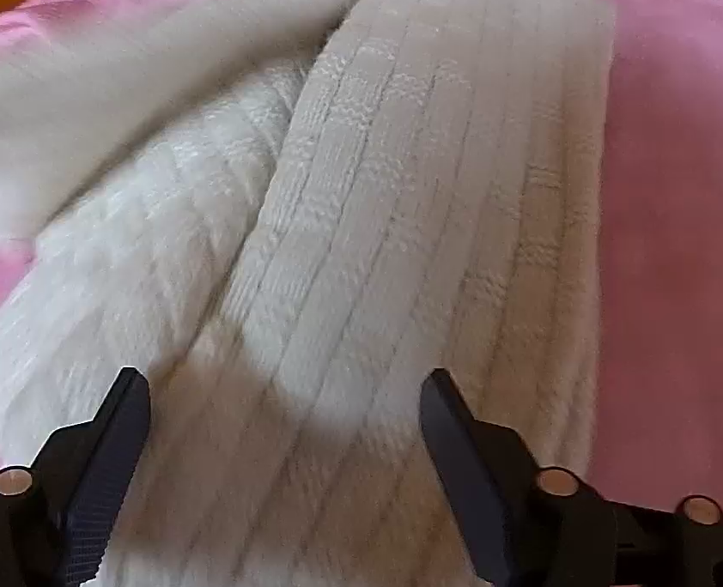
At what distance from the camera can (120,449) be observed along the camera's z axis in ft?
0.296

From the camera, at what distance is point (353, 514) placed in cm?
10.7

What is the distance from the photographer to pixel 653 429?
15.8cm

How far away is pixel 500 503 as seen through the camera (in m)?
0.077

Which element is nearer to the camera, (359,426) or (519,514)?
(519,514)

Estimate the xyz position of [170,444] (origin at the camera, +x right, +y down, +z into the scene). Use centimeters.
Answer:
(-4.1, 3.4, 10.7)

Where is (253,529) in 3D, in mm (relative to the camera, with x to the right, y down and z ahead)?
(-21, 50, 102)

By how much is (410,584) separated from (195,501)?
4.9cm

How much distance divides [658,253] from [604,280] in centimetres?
3.0

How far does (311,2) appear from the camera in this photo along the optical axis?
0.616 ft

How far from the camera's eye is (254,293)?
12.4 centimetres

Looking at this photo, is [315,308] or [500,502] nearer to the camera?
[500,502]

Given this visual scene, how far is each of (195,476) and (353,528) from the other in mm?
35

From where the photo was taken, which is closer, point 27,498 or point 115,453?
point 27,498

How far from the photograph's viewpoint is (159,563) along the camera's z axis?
95 mm

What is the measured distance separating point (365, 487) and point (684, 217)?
0.580 ft

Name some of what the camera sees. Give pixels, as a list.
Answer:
- white ribbed knit garment [422, 156]

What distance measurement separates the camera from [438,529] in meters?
0.106
